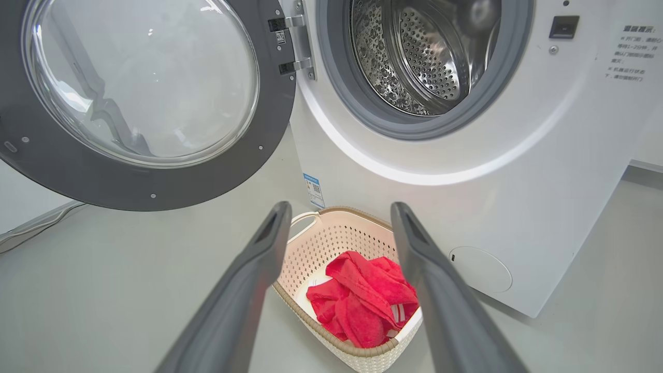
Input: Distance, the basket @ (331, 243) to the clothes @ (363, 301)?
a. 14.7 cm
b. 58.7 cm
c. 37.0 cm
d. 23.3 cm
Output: d
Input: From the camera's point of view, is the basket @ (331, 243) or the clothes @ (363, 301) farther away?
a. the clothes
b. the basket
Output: b
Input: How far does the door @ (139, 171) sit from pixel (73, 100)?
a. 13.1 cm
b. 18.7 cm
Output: a
